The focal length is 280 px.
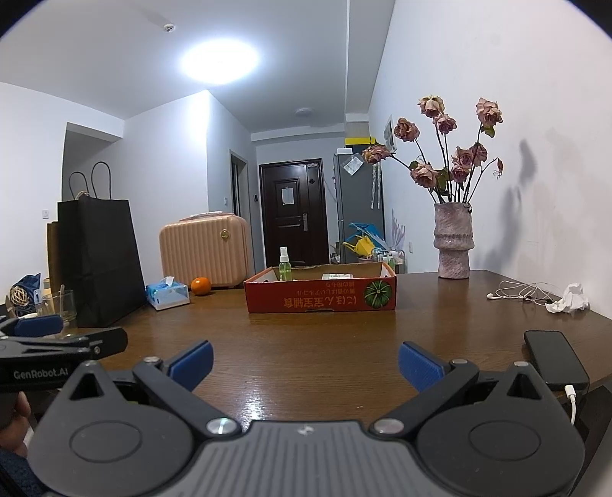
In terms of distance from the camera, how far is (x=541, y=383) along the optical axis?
0.199 feet

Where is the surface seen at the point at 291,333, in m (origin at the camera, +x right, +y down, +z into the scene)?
(-0.028, 0.101, 0.491)

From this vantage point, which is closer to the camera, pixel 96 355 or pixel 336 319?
pixel 96 355

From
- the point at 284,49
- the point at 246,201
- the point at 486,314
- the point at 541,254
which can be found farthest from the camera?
the point at 246,201

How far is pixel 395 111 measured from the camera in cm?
205.4

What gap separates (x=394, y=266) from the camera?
7.435ft

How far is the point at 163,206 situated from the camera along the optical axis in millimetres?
3012

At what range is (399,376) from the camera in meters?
0.317

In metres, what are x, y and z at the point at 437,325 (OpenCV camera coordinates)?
(0.230, 0.089, 0.464)

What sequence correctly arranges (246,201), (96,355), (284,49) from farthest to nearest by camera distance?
(246,201)
(284,49)
(96,355)

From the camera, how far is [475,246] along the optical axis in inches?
40.08

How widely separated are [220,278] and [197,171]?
254.7 centimetres

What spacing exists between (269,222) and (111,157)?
301.7 cm

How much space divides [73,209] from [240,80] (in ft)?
9.990

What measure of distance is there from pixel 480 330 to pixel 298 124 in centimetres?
477.5

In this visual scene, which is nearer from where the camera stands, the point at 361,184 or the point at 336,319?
the point at 336,319

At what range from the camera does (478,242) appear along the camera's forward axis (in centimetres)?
99.5

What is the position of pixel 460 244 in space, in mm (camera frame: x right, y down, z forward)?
(464, -95, 772)

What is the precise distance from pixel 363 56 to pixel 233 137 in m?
2.333

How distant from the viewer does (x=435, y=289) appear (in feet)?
2.351

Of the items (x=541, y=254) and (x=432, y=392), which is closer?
(x=432, y=392)

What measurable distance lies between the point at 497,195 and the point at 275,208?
180.40 inches

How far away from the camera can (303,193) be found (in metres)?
5.011
